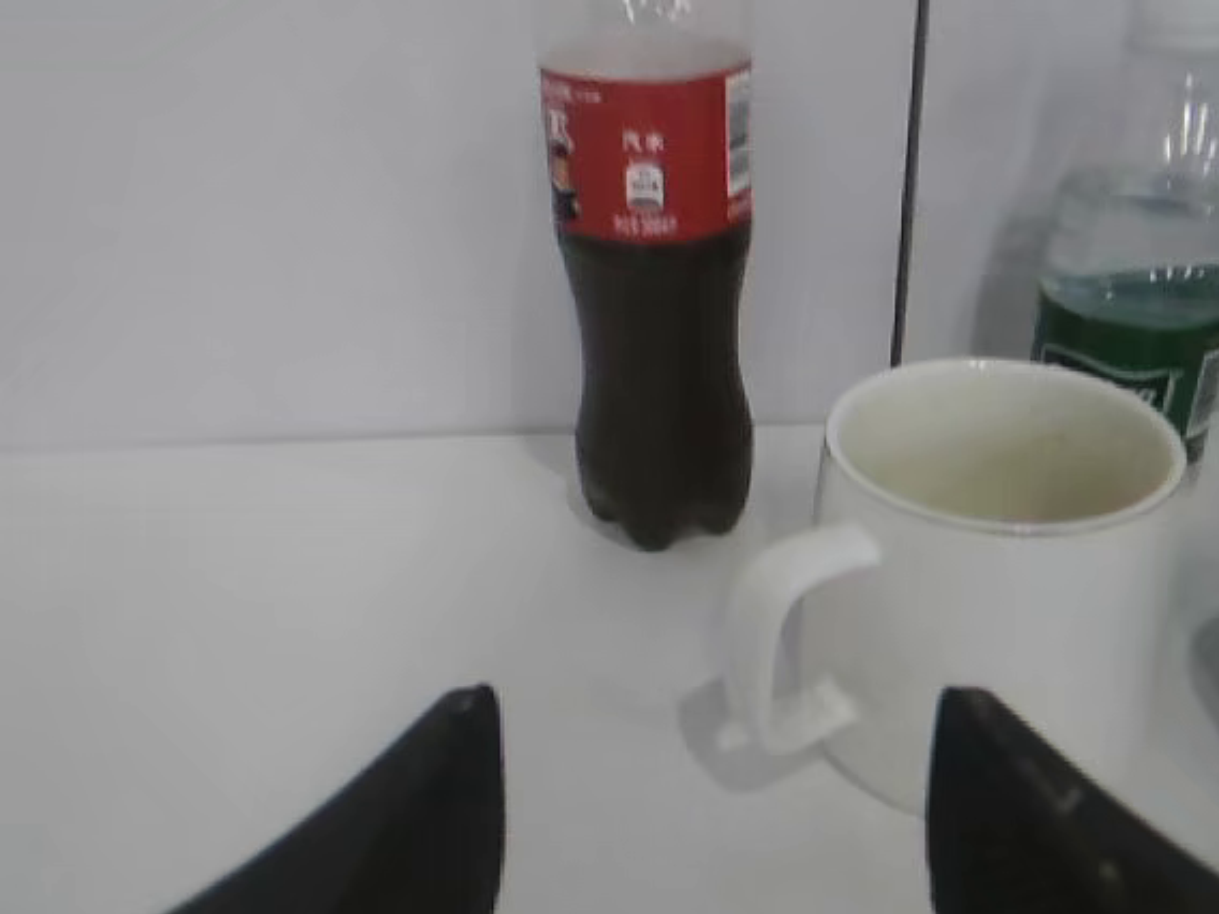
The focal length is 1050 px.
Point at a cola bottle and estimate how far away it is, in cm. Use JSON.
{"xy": [647, 76], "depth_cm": 28.4}
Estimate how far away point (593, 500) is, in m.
0.365
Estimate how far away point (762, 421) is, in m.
0.438
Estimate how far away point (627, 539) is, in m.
0.368
